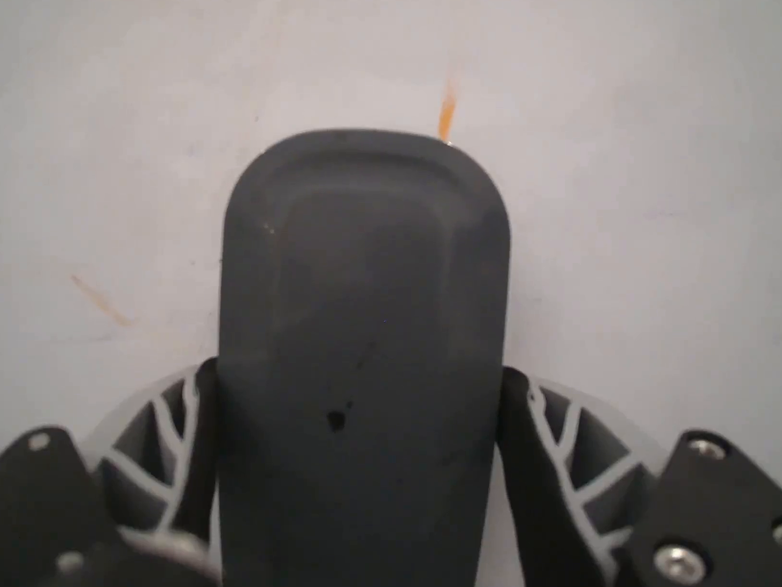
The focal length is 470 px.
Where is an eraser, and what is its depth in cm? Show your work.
Position in the image: (361, 362)
Endpoints: (217, 386), (498, 404)
Size in pixels = sqrt((498 - 217)^2 + (404 - 386)^2) = 282 px
Physical size ≈ 5.9 cm
Depth = focal length * physical size / size in pixels = 470 * 5.9 / 282 = 9.8 cm
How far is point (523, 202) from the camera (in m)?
0.112
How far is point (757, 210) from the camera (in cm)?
10.9
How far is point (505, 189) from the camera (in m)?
0.112
